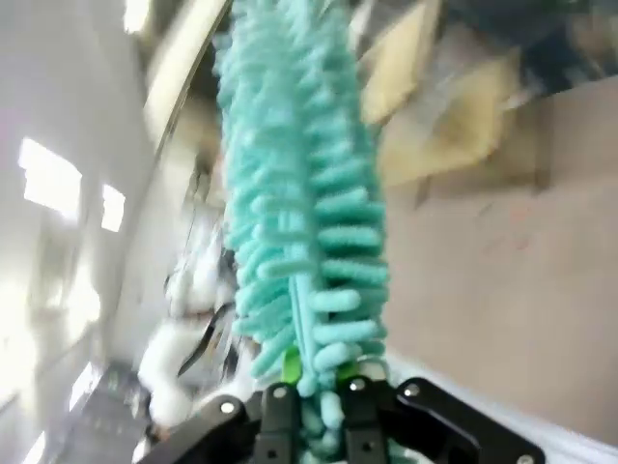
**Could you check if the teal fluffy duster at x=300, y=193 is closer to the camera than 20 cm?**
Yes.

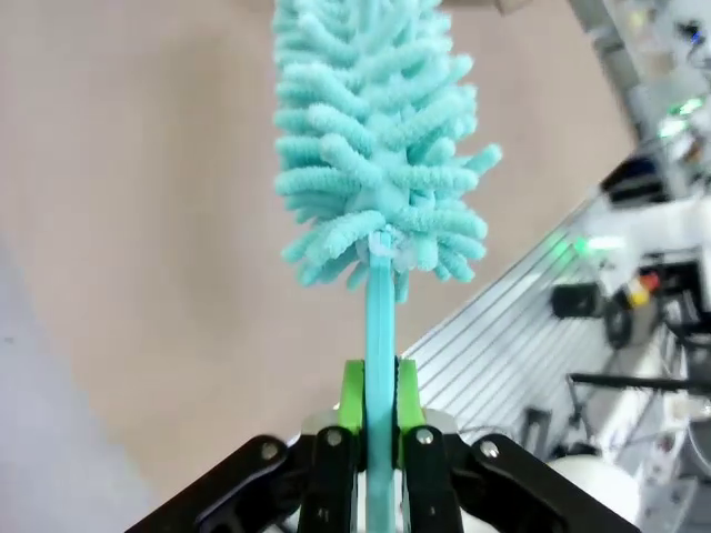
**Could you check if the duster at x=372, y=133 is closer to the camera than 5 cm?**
No.

